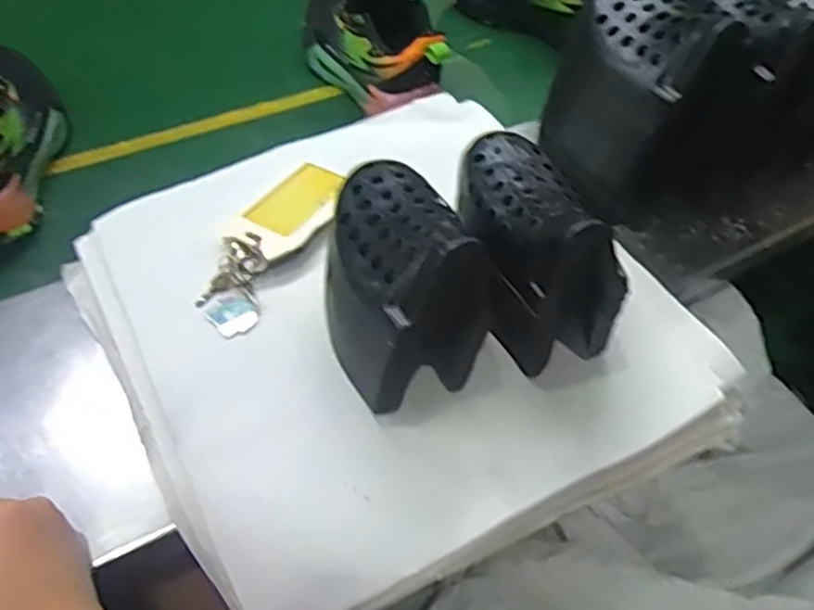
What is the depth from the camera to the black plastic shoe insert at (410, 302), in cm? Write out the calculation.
Edges: (386, 159), (386, 414)
Physical span across the view ≈ 16.9 cm
Span in pixels = 414 - 159 = 255 px
Focal length ≈ 720 px
Depth = focal length * physical span / span in pixels = 720 * 16.9 / 255 = 47.7 cm
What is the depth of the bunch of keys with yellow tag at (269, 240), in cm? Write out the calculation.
Edges: (321, 166), (209, 324)
Physical span across the view ≈ 15.1 cm
Span in pixels = sqrt((321 - 209)^2 + (324 - 166)^2) = 194 px
Depth = focal length * physical span / span in pixels = 720 * 15.1 / 194 = 56.0 cm
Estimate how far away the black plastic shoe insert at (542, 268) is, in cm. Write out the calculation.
Edges: (511, 132), (582, 358)
Physical span across the view ≈ 16.7 cm
Span in pixels = sqrt((582 - 511)^2 + (358 - 132)^2) = 237 px
Depth = focal length * physical span / span in pixels = 720 * 16.7 / 237 = 50.7 cm
